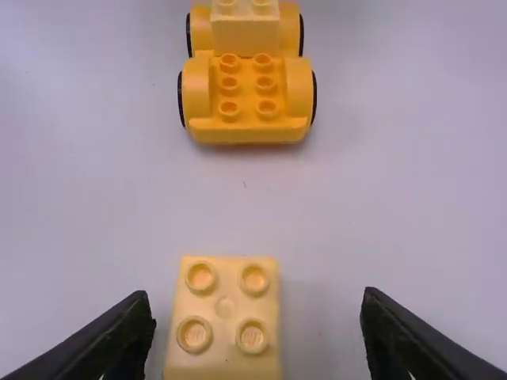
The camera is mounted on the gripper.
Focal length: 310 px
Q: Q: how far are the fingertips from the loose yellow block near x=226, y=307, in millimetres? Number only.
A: 11
